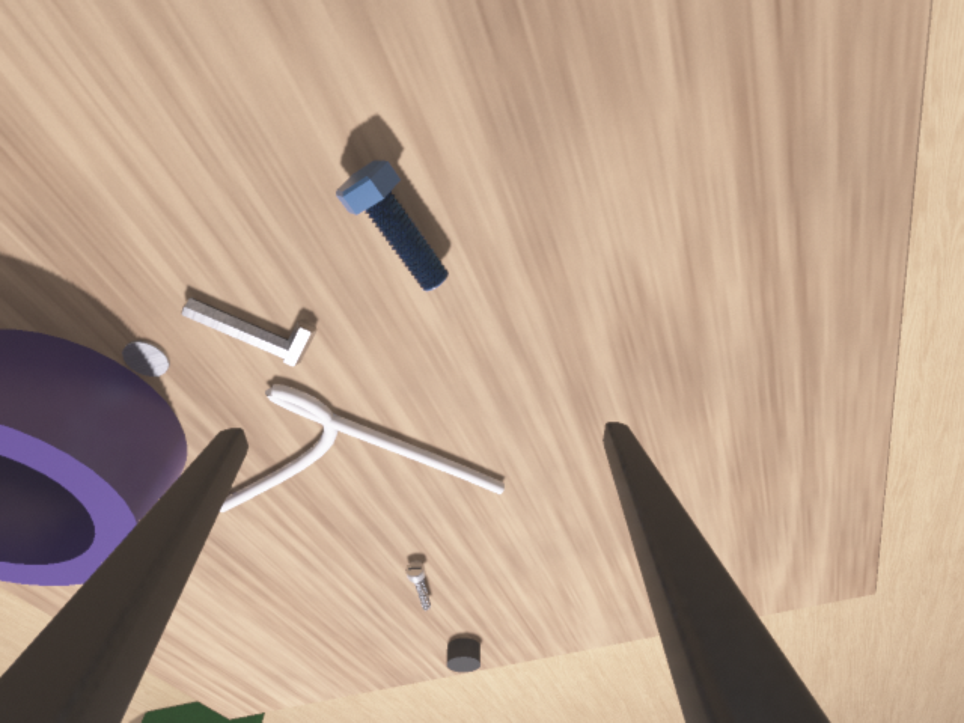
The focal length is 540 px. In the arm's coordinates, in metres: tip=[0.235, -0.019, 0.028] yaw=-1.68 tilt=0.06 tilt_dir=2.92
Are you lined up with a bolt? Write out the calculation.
Bolt: pixel (392, 220)
Going straight down, the gripper lands at: (445, 229)
Gap right in the image ≈ -0.017 m
Gap up in the image ≈ 0.009 m
Image right, in the arm's axes = (cos(yaw), sin(yaw)) = (cos(-1.68), sin(-1.68)) = (-0.109, -0.994)
Image up, in the arm's axes = (-sin(yaw), cos(yaw)) = (0.994, -0.109)
Move = gap right × image right + gap up × image up = -0.017 × (-0.109, -0.994) + 0.009 × (0.994, -0.109) = (0.011, 0.016) m
Target = tip + move = (0.235, -0.019) + (0.011, 0.016) = (0.246, -0.003) m
Distance to move = √(0.011² + 0.016²) = 0.019 m
Lined up (within 0.02 m)? 0.019 < 0.02, so yes
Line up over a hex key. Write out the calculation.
Hex key: pixel (252, 332)
Going straight down, the gripper lands at: (445, 229)
Gap right in the image ≈ -0.078 m
Gap up in the image ≈ -0.041 m
Image right, in the arm's axes = (cos(yaw), sin(yaw)) = (cos(-1.68), sin(-1.68)) = (-0.109, -0.994)
Image up, in the arm's axes = (-sin(yaw), cos(yaw)) = (0.994, -0.109)
Move = gap right × image right + gap up × image up = -0.078 × (-0.109, -0.994) + (-0.041) × (0.994, -0.109) = (-0.032, 0.082) m
Target = tip + move = (0.235, -0.019) + (-0.032, 0.082) = (0.203, 0.063) m
Distance to move = √((-0.032)² + 0.082²) = 0.088 m
Lined up before the move (within 0.02 m)? 0.088 ≥ 0.02, so no
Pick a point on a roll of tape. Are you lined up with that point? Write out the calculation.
Roll of tape: pixel (80, 446)
Going straight down, the gripper lands at: (445, 229)
Gap right in the image ≈ -0.137 m
Gap up in the image ≈ -0.066 m
Image right, in the arm's axes = (cos(yaw), sin(yaw)) = (cos(-1.68), sin(-1.68)) = (-0.109, -0.994)
Image up, in the arm's axes = (-sin(yaw), cos(yaw)) = (0.994, -0.109)
Move = gap right × image right + gap up × image up = -0.137 × (-0.109, -0.994) + (-0.066) × (0.994, -0.109) = (-0.051, 0.143) m
Target = tip + move = (0.235, -0.019) + (-0.051, 0.143) = (0.184, 0.124) m
Distance to move = √((-0.051)² + 0.143²) = 0.152 m
Lined up (within 0.02 m)? 0.152 ≥ 0.02, so no
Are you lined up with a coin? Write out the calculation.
Coin: pixel (146, 357)
Going straight down, the gripper lands at: (445, 229)
Gap right in the image ≈ -0.128 m
Gap up in the image ≈ -0.055 m
Image right, in the arm's axes = (cos(yaw), sin(yaw)) = (cos(-1.68), sin(-1.68)) = (-0.109, -0.994)
Image up, in the arm's axes = (-sin(yaw), cos(yaw)) = (0.994, -0.109)
Move = gap right × image right + gap up × image up = -0.128 × (-0.109, -0.994) + (-0.055) × (0.994, -0.109) = (-0.041, 0.133) m
Target = tip + move = (0.235, -0.019) + (-0.041, 0.133) = (0.194, 0.114) m
Distance to move = √((-0.041)² + 0.133²) = 0.139 m
Lined up (within 0.02 m)? 0.139 ≥ 0.02, so no
